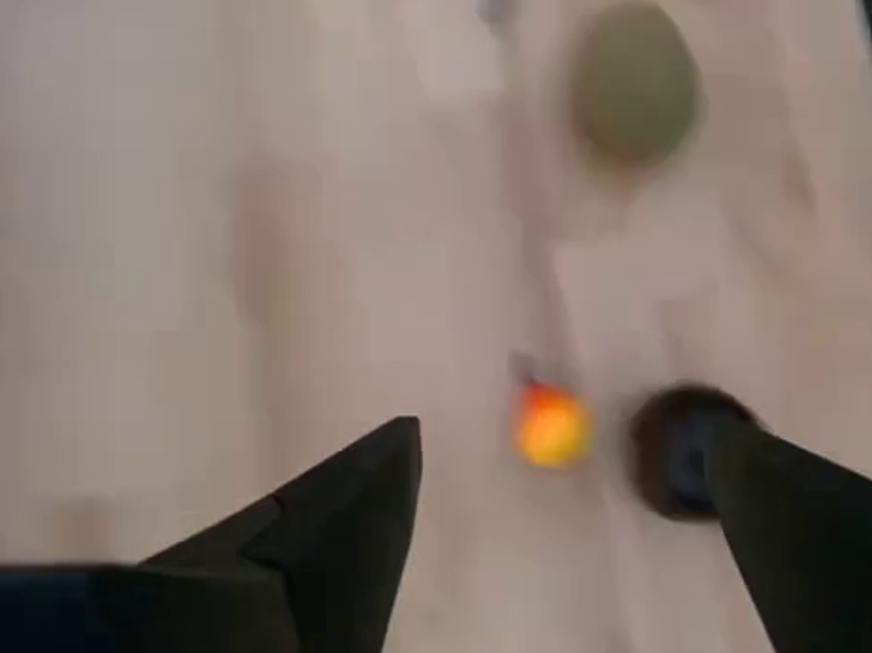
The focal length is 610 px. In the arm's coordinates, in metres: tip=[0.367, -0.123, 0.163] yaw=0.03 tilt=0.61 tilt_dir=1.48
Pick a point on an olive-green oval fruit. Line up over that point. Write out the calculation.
Olive-green oval fruit: pixel (635, 82)
Where the gripper would land: (504, 481)
Error right in the picture ≈ 0.052 m
Error up in the picture ≈ 0.169 m
Picture right, in the arm's axes = (cos(yaw), sin(yaw)) = (cos(0.03), sin(0.03)) = (1.000, 0.030)
Picture up, in the arm's axes = (-sin(yaw), cos(yaw)) = (-0.030, 1.000)
Move = error right × picture right + error up × picture up = 0.052 × (1.000, 0.030) + 0.169 × (-0.030, 1.000) = (0.047, 0.171) m
Goal = tip + move = (0.367, -0.123) + (0.047, 0.171) = (0.414, 0.048) m
Distance to move = √(0.047² + 0.171²) = 0.177 m
Lined up before the move (within 0.02 m)? 0.177 ≥ 0.02, so no
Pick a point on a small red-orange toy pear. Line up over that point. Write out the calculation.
Small red-orange toy pear: pixel (555, 421)
Where the gripper would land: (504, 481)
Error right in the picture ≈ 0.019 m
Error up in the picture ≈ 0.022 m
Picture right, in the arm's axes = (cos(yaw), sin(yaw)) = (cos(0.03), sin(0.03)) = (1.000, 0.030)
Picture up, in the arm's axes = (-sin(yaw), cos(yaw)) = (-0.030, 1.000)
Move = error right × picture right + error up × picture up = 0.019 × (1.000, 0.030) + 0.022 × (-0.030, 1.000) = (0.018, 0.023) m
Goal = tip + move = (0.367, -0.123) + (0.018, 0.023) = (0.385, -0.100) m
Distance to move = √(0.018² + 0.023²) = 0.029 m
Lined up before the move (within 0.02 m)? 0.029 ≥ 0.02, so no
